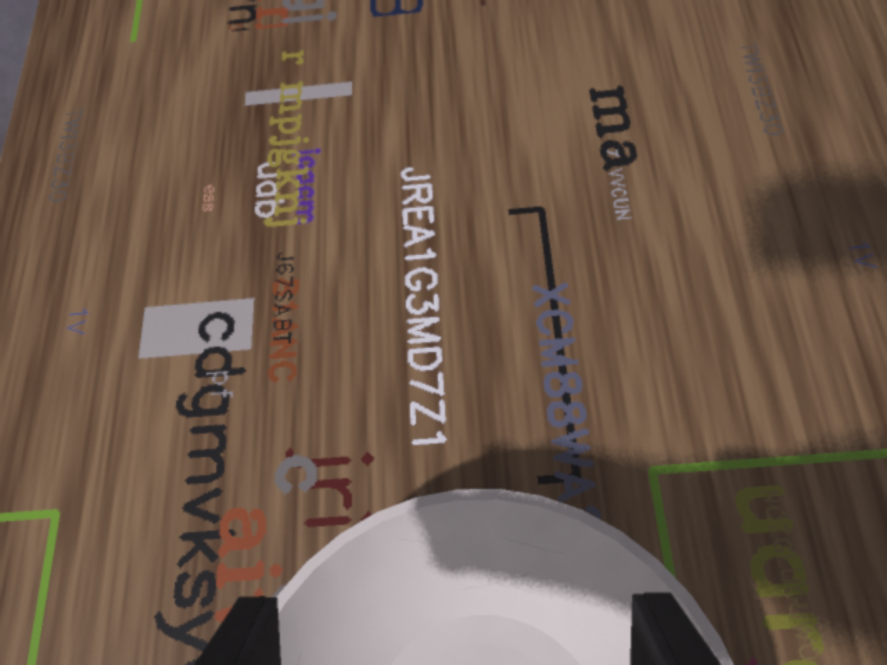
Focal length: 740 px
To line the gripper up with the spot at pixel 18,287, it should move 17.2 cm to the left and 5.3 cm up.
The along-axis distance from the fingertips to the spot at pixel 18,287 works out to 15.9 cm.
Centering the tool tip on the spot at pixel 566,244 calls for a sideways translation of 4.3 cm to the right.
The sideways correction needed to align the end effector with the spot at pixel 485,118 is 1.4 cm to the right.
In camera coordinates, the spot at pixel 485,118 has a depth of 31.0 cm.
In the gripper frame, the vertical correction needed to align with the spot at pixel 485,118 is 12.2 cm up.
